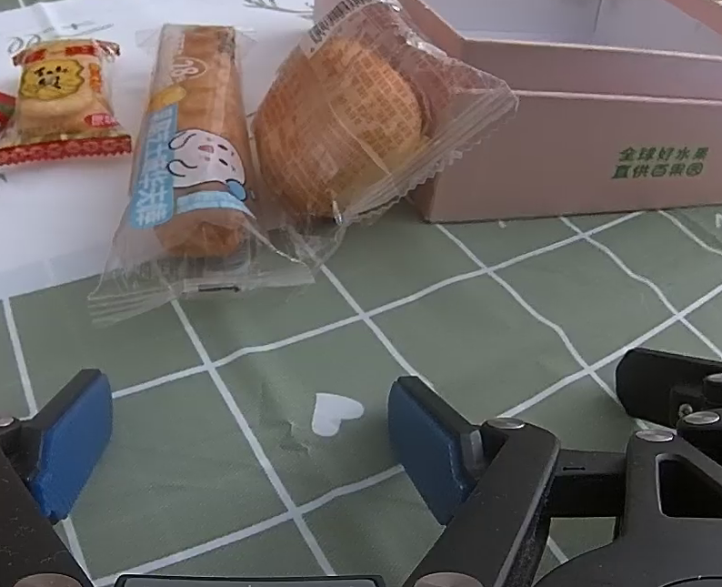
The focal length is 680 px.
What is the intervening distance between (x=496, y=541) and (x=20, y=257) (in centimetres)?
17.9

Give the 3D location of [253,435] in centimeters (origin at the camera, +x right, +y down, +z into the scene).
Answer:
(-2.5, 3.5, 16.1)

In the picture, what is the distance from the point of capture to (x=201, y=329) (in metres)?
0.18

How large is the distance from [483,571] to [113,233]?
0.18 m

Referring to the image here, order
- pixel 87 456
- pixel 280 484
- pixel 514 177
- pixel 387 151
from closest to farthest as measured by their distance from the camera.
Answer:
pixel 87 456, pixel 280 484, pixel 387 151, pixel 514 177

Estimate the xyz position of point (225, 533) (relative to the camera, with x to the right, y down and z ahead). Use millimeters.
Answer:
(-28, 53, 140)

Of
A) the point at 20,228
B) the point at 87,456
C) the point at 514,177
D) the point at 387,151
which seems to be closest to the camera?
the point at 87,456

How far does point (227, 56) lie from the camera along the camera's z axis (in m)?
0.27

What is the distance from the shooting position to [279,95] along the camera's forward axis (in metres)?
0.22

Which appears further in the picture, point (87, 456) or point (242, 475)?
point (242, 475)

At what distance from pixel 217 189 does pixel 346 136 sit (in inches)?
1.54

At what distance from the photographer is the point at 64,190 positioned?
0.742ft

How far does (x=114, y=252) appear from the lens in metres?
0.20

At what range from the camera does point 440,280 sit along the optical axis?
0.21 metres

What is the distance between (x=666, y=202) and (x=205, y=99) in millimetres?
188

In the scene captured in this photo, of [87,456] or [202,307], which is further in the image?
[202,307]

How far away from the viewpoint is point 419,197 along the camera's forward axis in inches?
9.37

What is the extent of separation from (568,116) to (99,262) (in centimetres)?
16.4

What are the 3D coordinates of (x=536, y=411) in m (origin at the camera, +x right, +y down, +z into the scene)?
(0.047, 0.032, 0.177)

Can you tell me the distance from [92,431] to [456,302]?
0.383 ft

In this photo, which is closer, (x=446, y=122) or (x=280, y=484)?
(x=280, y=484)

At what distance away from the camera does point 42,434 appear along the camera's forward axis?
9.9 centimetres

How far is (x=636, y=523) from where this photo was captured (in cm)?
7.6
